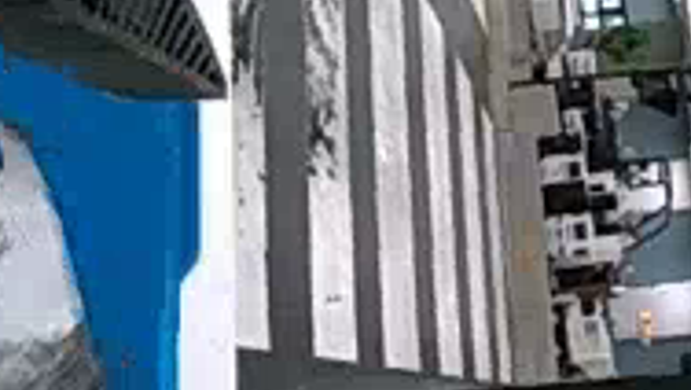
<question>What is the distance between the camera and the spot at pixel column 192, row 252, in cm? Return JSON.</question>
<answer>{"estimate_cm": 38.7}</answer>
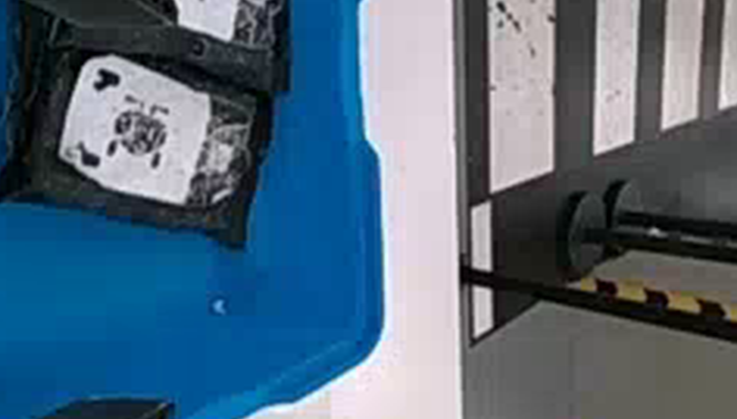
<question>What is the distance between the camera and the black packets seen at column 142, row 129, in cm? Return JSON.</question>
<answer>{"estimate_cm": 30.9}</answer>
